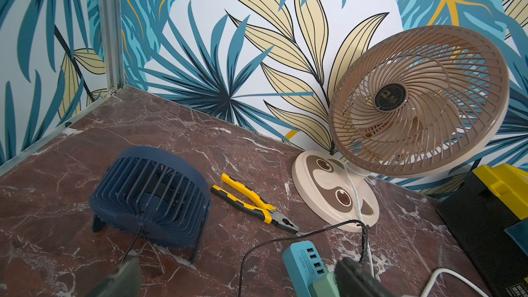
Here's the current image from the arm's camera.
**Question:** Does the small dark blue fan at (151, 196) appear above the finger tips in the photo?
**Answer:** Yes.

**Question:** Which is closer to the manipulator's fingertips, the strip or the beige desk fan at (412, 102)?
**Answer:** The strip.

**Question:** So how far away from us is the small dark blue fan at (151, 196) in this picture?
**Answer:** 8.0 inches.

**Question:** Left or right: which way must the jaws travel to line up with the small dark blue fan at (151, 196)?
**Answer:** Left.

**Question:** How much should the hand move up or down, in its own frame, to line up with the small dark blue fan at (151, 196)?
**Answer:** 1.6 inches down.

